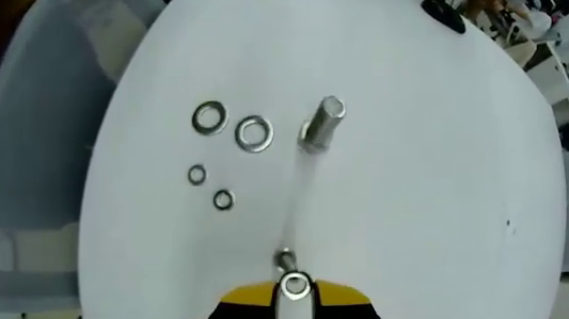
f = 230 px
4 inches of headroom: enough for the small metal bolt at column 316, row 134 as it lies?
yes
